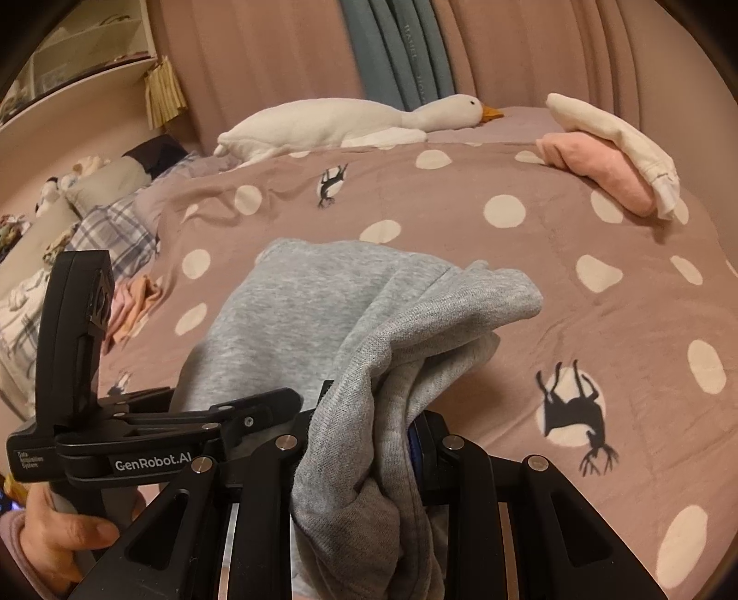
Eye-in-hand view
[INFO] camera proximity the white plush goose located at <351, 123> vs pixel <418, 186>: pixel <418, 186>
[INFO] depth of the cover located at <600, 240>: 28.8 centimetres
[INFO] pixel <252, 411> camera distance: 12.2 centimetres
